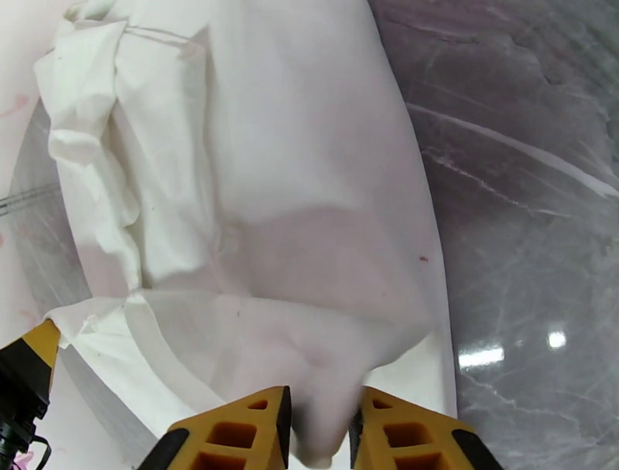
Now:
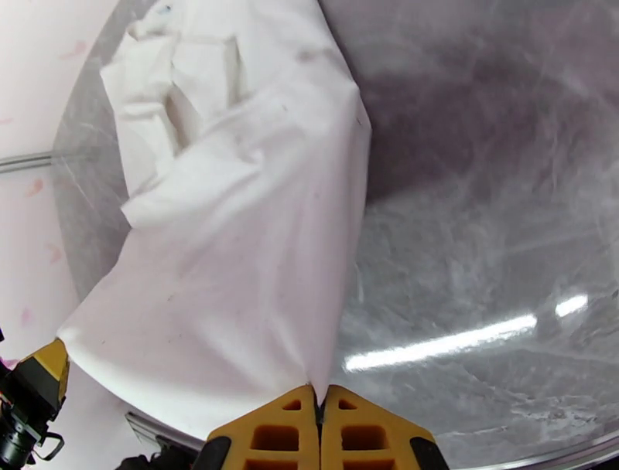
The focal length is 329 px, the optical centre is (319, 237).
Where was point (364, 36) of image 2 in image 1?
[543, 408]
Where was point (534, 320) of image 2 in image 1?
out of view
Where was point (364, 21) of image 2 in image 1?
[555, 393]
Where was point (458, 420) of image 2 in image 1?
out of view
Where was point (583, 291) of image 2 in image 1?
out of view
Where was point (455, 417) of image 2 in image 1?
out of view
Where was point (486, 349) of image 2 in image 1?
out of view
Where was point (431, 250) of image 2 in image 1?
out of view
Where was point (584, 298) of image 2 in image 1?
out of view
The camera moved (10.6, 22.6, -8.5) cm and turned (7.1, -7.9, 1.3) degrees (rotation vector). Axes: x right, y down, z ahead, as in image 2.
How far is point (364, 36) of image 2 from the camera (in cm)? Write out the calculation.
In image 1: (543, 408)
Lens distortion: too large to triangulate
Depth by eye ≈ 17.5 cm
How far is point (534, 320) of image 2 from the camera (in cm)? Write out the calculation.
In image 1: out of view, so can't triangulate
Depth by eye ≈ 15.4 cm
